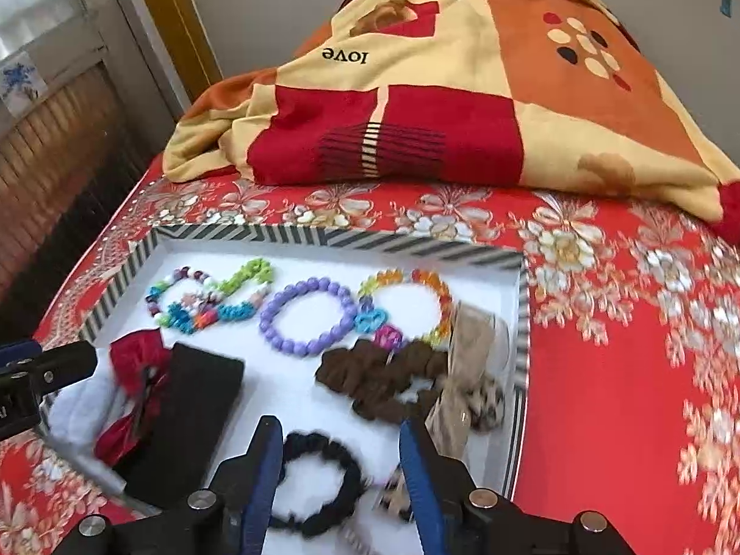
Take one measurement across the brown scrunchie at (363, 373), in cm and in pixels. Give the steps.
Physical span: about 4.2 cm
Opposite edges: (380, 419), (382, 349)
Apparent span = sqrt((382 - 380)^2 + (419 - 349)^2) = 70 px
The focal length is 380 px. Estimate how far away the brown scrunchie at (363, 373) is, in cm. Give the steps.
Distance from the camera = focal length * physical span / apparent span = 380 * 4.2 / 70 = 22.8 cm
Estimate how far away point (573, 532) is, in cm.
6.5
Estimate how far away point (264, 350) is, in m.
0.264
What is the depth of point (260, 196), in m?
0.375
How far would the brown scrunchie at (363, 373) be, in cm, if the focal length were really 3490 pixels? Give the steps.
Distance from the camera = focal length * physical span / apparent span = 3490 * 4.2 / 70 = 209.4 cm
